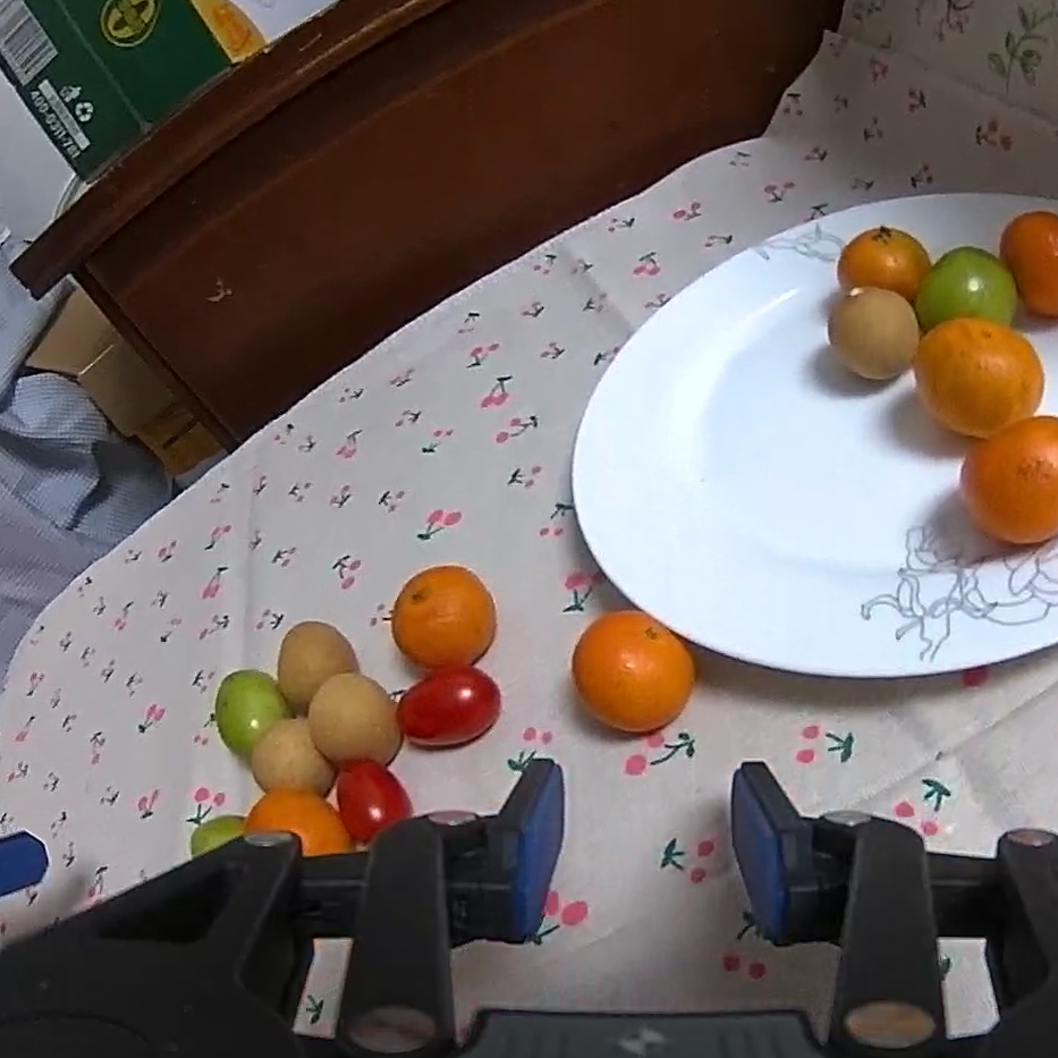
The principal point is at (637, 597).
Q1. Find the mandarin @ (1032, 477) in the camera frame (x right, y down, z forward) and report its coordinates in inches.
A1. (3.4, -0.9, 6.7)

